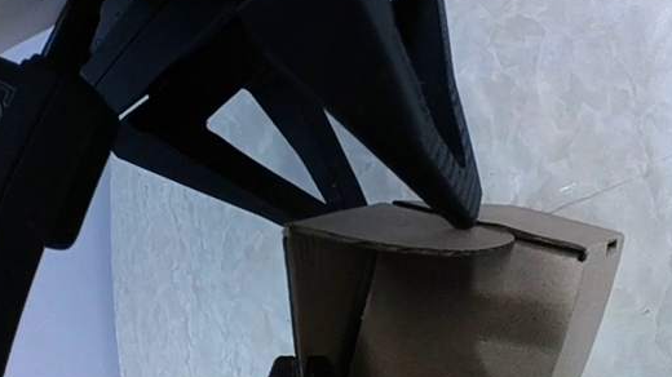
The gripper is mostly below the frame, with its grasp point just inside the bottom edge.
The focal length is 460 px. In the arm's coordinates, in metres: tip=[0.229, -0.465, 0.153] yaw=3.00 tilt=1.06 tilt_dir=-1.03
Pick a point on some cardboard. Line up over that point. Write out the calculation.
Cardboard: pixel (455, 333)
Where the gripper would land: (382, 354)
Gap right in the picture ≈ 0.020 m
Gap up in the picture ≈ 0.005 m
Picture right, in the arm's axes = (cos(yaw), sin(yaw)) = (cos(3.00), sin(3.00)) = (-0.990, 0.141)
Picture up, in the arm's axes = (-sin(yaw), cos(yaw)) = (-0.141, -0.990)
Move = gap right × picture right + gap up × picture up = 0.020 × (-0.990, 0.141) + 0.005 × (-0.141, -0.990) = (-0.021, -0.002) m
Target = tip + move = (0.229, -0.465) + (-0.021, -0.002) = (0.208, -0.467) m
Distance to move = √((-0.021)² + (-0.002)²) = 0.021 m
Lined up already (within 0.02 m)? 0.021 ≥ 0.02, so no
